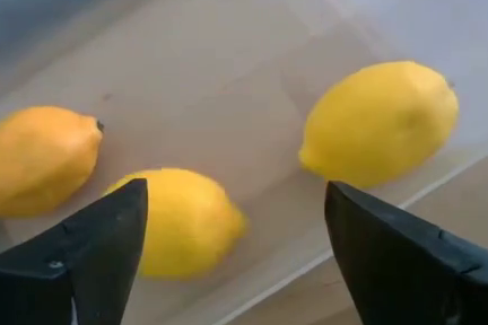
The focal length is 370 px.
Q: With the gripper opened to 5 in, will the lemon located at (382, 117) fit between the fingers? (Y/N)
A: Y
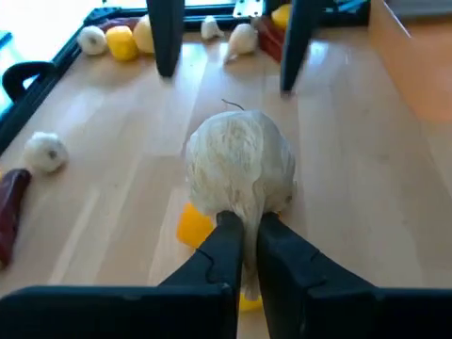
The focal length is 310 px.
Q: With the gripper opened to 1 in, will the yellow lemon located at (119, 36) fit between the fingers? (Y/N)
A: N
